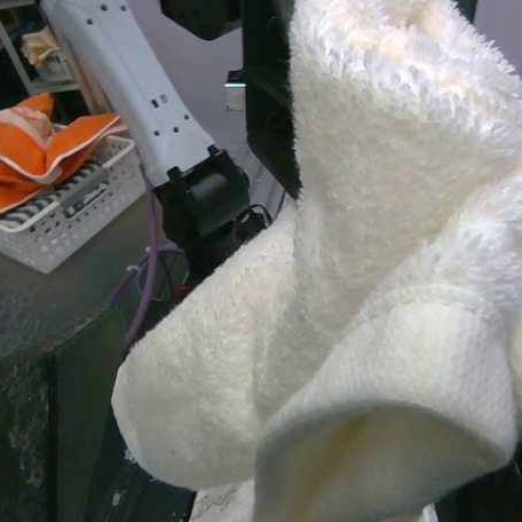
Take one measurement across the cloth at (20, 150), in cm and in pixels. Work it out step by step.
True size ≈ 12.7 cm
Opposite edges: (1, 110), (39, 191)
Size in the image = √((39 - 1)² + (191 - 110)²) = 89 px
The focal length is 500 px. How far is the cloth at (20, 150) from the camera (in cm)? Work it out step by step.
Distance from the camera = focal length · true size / size in the image = 500 · 12.7 / 89 = 71.3 cm
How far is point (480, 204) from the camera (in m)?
0.075
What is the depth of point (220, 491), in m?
0.390
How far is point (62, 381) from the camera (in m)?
0.102
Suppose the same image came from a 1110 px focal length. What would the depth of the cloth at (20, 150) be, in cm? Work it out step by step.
Distance from the camera = focal length · true size / size in the image = 1110 · 12.7 / 89 = 158.4 cm
